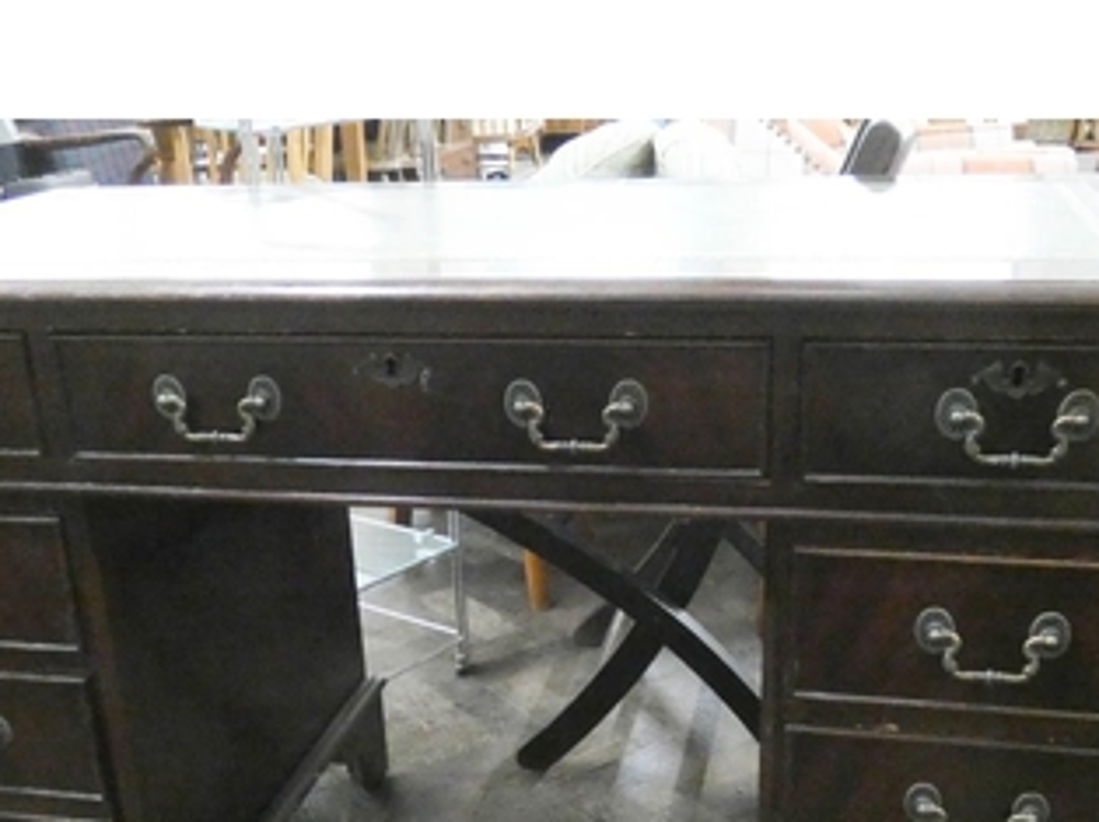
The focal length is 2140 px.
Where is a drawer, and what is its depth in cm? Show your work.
Pixel: (425, 400)
Edges: (68, 393), (768, 407)
Apparent size = sqrt((768 - 68)^2 + (407 - 393)^2) = 700 px
Real size ≈ 58.0 cm
Distance = focal length * real size / apparent size = 2140 * 58.0 / 700 = 177.3 cm
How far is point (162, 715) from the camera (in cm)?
209.7
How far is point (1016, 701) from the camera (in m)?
1.77
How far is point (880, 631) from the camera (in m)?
1.77
